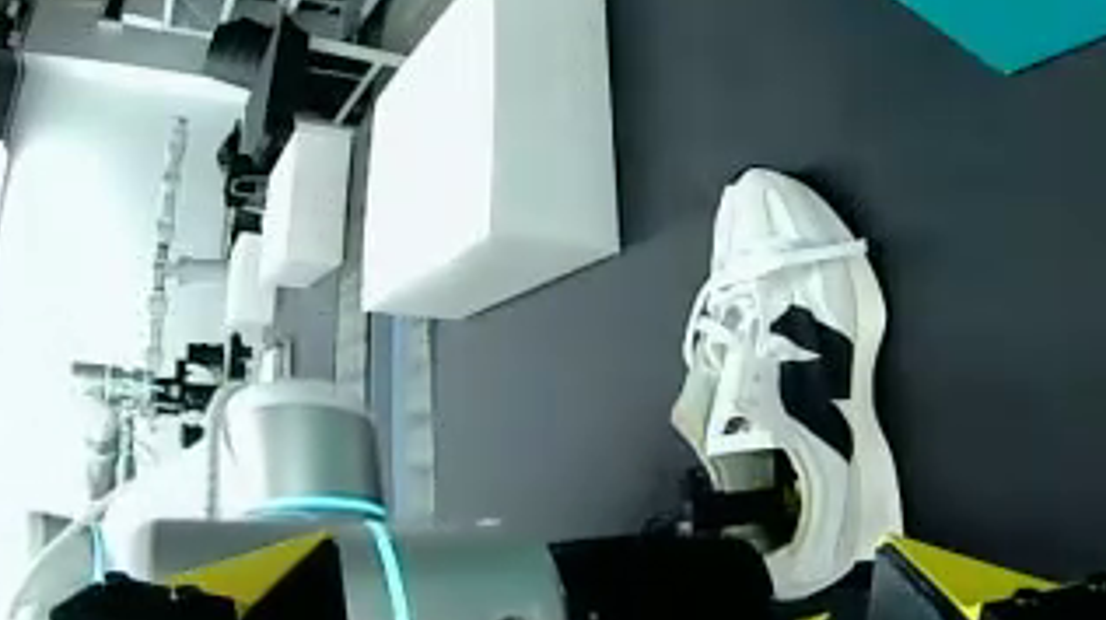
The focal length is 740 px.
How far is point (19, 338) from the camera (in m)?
3.501
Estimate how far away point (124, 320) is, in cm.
385.1
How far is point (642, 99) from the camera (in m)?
0.703
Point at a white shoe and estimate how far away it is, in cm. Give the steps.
Pixel: (785, 320)
Endpoints: (685, 391), (873, 375)
Apparent span = sqrt((873 - 685)**2 + (391 - 375)**2) = 189 px
Physical span ~ 12.2 cm
Distance = focal length * physical span / apparent span = 740 * 12.2 / 189 = 47.8 cm
